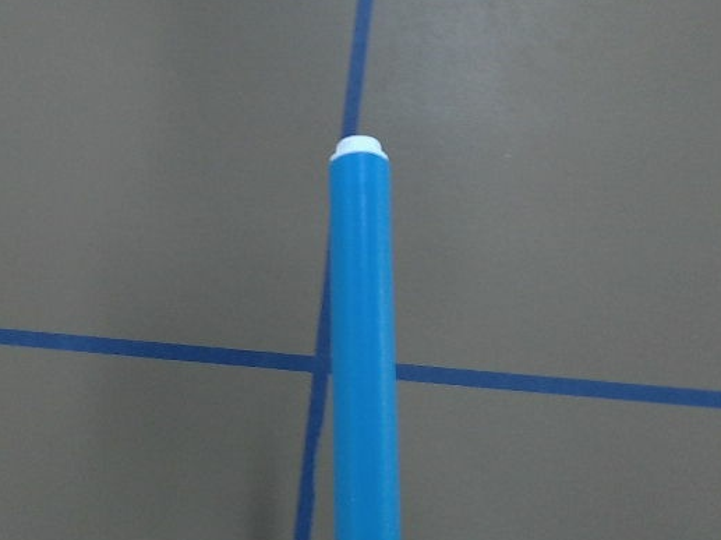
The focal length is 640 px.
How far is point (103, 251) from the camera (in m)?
0.409
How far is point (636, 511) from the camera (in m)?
0.374
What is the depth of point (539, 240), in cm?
39.6
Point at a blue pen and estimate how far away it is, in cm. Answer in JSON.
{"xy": [364, 416], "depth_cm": 16.2}
